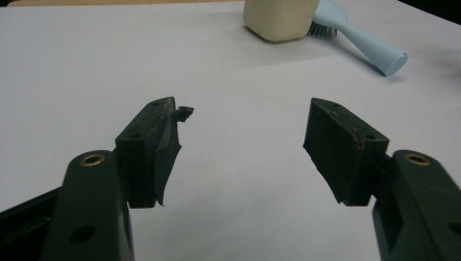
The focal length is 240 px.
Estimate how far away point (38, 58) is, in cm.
23.8
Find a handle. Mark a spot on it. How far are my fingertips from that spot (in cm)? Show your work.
Where the fingertips would meet: pixel (241, 120), depth: about 10.8 cm
Handle: pixel (385, 56), depth: about 29.0 cm
Forward = object depth - fingertip depth = 29.0 - 10.8 = 18.2 cm
Right of the fingertips: about 18.7 cm
Down from the fingertips: about -8.8 cm
Straight-line distance = sqrt(forward^2 + right^2 + down^2) = sqrt(18.2^2 + 18.7^2 + (-8.8)^2) = 27.5 cm
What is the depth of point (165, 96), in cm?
21.8
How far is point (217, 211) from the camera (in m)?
0.144
